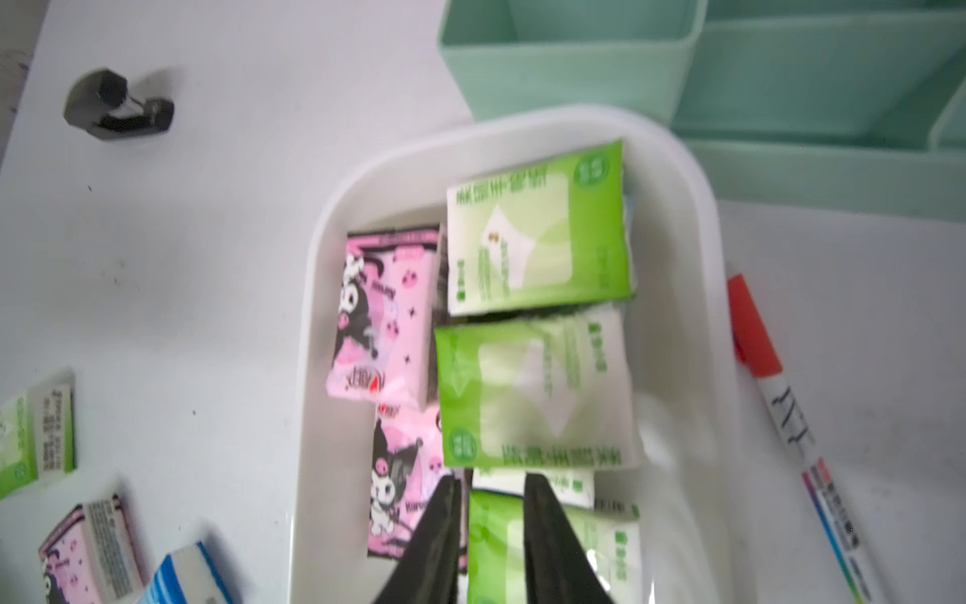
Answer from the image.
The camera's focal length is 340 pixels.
Question: How far ahead of your fingertips is the light green pack at (538, 242), counting only the way the gripper faces (cm)? Answer in JSON.
Answer: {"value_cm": 5.7}

Question: For a straight-on approach to the light green pack at (538, 242), what lateral and vertical repositioning does the gripper need first (cm)? Answer in JSON. Positive means right and up.
Answer: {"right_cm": 1.9, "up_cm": 5.0}

Question: What's the sideways correction so the jaws line up with the pink pack at (380, 363) (cm)? Answer in JSON. Count right as positive.
Answer: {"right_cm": -4.3}

Question: Determine if the end effector, advanced 9 cm along its pointing direction, would still be short of the pink pack at (380, 363). Answer in JSON.
Answer: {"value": false}

